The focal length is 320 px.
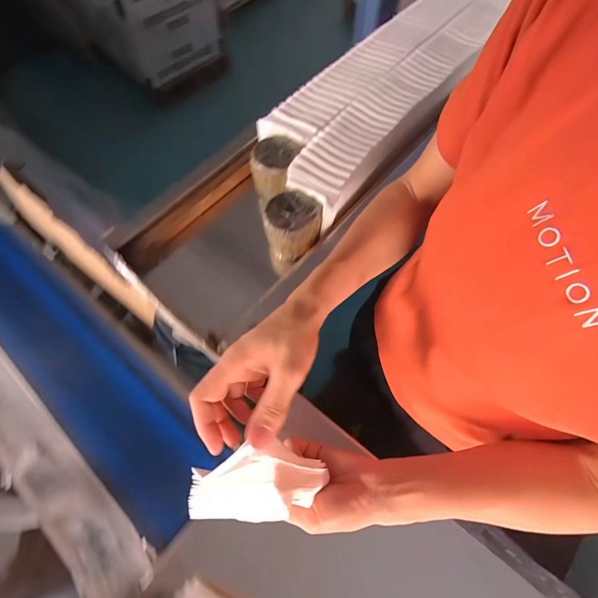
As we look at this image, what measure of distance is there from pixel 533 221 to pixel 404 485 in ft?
0.84

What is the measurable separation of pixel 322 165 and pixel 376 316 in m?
0.26

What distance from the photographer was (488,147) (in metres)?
0.24

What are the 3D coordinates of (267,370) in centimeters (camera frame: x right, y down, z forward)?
(-2.6, 6.1, 27.1)

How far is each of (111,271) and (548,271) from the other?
55.6 centimetres

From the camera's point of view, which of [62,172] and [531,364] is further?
[62,172]

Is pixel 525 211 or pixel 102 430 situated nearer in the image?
pixel 525 211

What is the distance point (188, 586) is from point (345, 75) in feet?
2.69

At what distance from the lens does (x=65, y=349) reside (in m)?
0.53

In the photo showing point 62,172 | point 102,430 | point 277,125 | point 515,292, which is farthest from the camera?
point 62,172

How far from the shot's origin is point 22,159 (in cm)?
102.4

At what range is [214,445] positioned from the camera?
0.850ft

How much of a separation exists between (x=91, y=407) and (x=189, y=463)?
182mm

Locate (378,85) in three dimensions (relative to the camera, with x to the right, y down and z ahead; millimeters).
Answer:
(143, -384, 572)

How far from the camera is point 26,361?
0.53 meters

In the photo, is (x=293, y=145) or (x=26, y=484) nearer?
(x=26, y=484)

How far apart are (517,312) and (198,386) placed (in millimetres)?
244

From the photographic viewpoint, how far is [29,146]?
1020 millimetres

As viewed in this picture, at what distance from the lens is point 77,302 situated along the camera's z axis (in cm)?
56.9

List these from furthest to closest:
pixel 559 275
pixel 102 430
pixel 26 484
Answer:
pixel 102 430 → pixel 26 484 → pixel 559 275

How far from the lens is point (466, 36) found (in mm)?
627

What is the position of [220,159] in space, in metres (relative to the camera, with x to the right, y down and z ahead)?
(-0.140, -0.250, 0.571)

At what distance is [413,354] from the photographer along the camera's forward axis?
365 mm
